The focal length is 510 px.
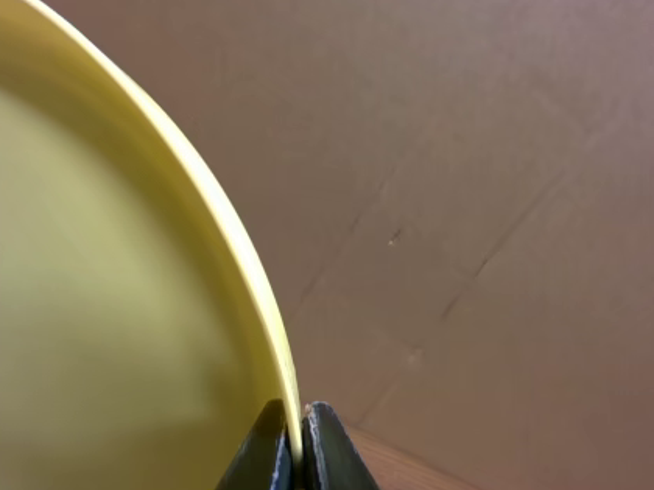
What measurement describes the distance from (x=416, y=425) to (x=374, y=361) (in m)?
0.11

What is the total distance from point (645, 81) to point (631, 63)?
23 millimetres

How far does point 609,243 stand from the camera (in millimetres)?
549

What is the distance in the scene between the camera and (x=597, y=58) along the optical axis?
48.2cm

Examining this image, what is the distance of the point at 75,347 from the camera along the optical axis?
0.12 m

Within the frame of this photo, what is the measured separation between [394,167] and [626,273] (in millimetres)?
278

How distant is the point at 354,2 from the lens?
1.530 feet

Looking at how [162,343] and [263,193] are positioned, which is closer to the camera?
[162,343]

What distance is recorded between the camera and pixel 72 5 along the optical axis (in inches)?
18.54

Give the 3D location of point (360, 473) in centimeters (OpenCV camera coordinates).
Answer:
(0.4, 3.0, 6.6)

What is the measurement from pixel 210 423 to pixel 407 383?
54.3cm

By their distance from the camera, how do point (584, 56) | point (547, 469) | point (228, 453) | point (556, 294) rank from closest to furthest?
1. point (228, 453)
2. point (584, 56)
3. point (556, 294)
4. point (547, 469)

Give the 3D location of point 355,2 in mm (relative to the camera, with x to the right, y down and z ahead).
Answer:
(26, -224, 466)

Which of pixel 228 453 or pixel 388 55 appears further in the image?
pixel 388 55

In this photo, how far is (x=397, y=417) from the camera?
0.64 m

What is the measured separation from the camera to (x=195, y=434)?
11.3 cm

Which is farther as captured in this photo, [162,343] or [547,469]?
[547,469]

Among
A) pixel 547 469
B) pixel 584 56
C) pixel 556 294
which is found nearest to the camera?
pixel 584 56

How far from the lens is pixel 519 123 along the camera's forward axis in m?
0.51

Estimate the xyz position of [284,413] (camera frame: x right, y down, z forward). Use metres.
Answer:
(-0.007, 0.028, 0.085)

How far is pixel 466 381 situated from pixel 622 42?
0.39 meters

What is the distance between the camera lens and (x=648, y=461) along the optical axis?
652 mm

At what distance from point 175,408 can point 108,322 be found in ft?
0.08
